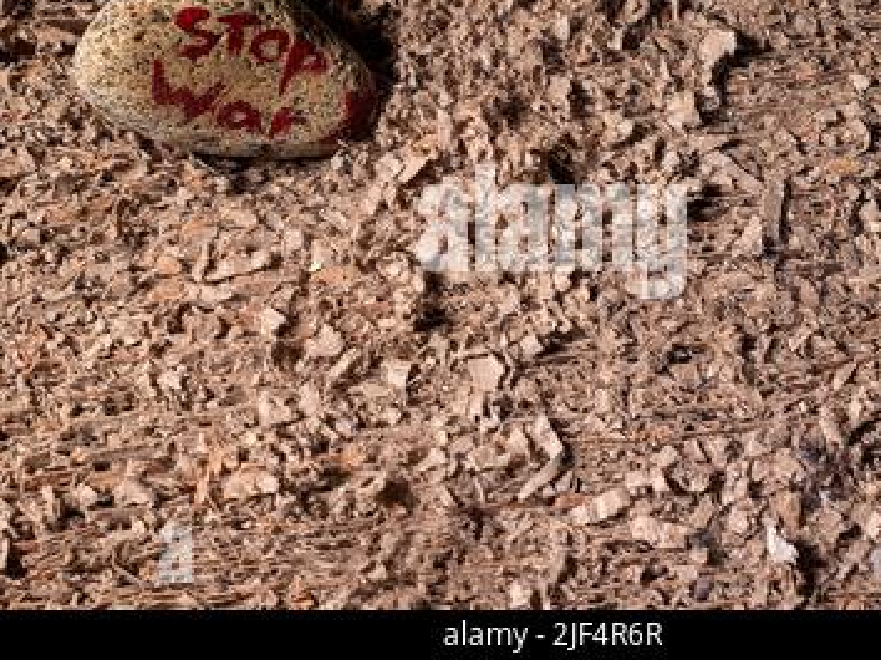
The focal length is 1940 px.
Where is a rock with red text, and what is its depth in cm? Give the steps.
Position in the image: (222, 66)
Opposite edges: (85, 31), (377, 103)
Apparent span = √((377 − 85)² + (103 − 31)²) = 301 px
Real span ≈ 4.9 cm
Depth = focal length × real span / apparent span = 1940 × 4.9 / 301 = 31.6 cm
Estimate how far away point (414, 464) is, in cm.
30.8
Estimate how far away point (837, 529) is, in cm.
30.5
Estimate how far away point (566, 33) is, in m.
0.328
